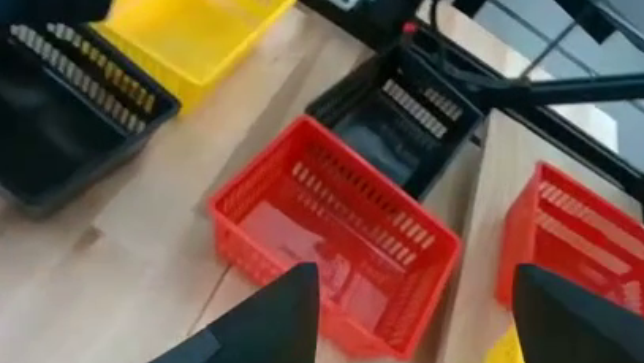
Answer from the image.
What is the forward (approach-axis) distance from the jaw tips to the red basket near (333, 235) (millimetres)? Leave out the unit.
266
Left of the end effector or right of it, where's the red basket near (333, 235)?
left
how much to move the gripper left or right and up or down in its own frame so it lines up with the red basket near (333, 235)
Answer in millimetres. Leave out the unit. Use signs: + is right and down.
-41, 110
